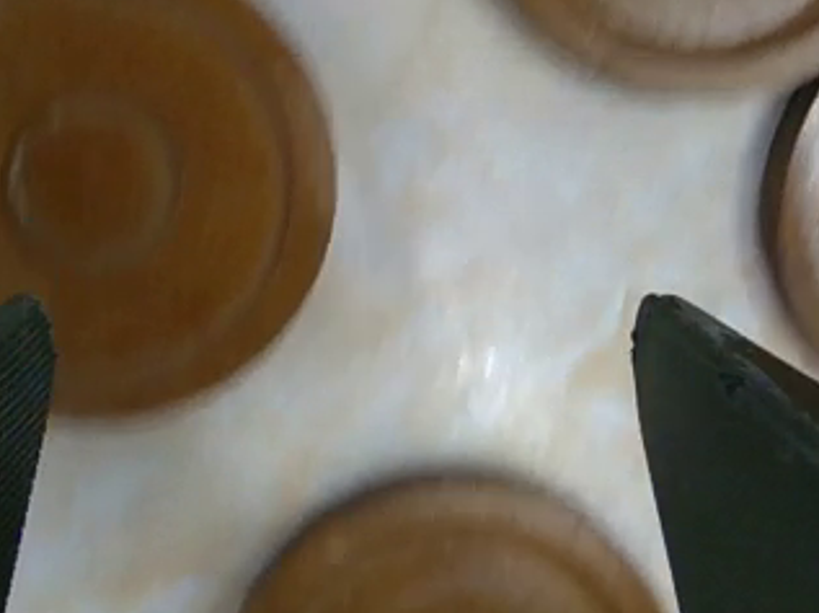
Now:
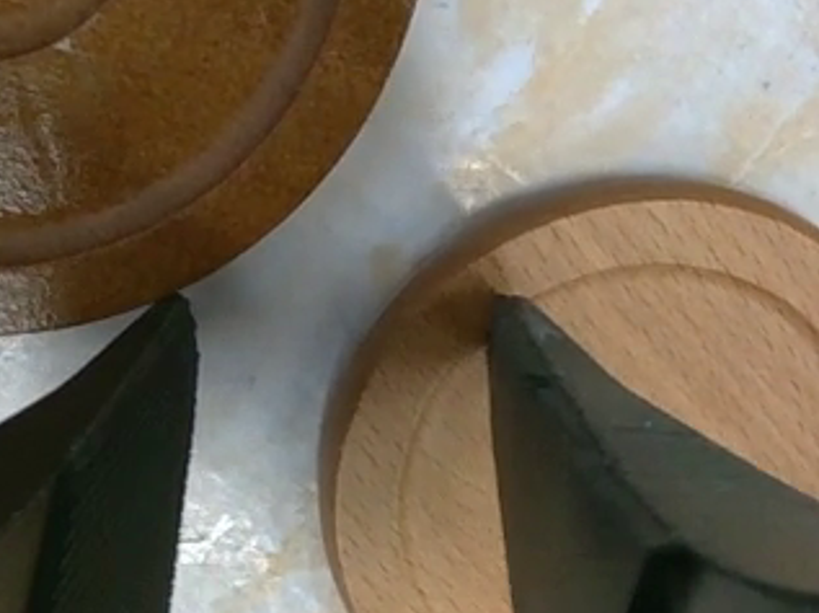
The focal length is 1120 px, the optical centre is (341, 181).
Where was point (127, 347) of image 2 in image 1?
on the gripper
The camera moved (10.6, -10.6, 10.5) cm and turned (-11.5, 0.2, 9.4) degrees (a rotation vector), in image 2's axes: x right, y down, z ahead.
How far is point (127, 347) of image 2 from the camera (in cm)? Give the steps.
Match in image 1: it moves with the camera, so can't triangulate
Depth by eye ≈ 12.2 cm
